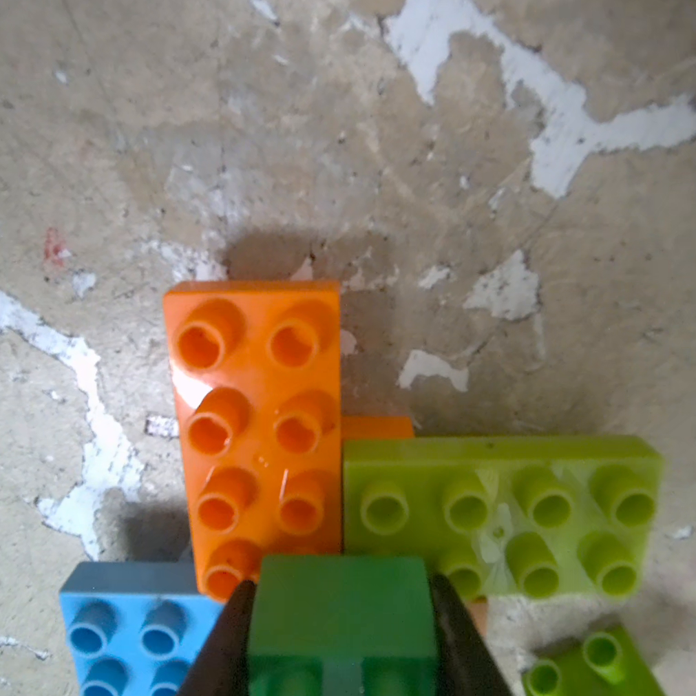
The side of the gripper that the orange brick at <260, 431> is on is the left.
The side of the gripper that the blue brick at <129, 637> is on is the left.
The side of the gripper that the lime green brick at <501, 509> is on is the right.
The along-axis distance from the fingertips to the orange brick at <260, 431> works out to 1 centimetre.
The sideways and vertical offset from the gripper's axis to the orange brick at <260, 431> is 2 centimetres left and 3 centimetres up.
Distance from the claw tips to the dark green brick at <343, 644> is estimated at 2 centimetres.
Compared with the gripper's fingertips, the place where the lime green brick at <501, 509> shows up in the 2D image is higher.
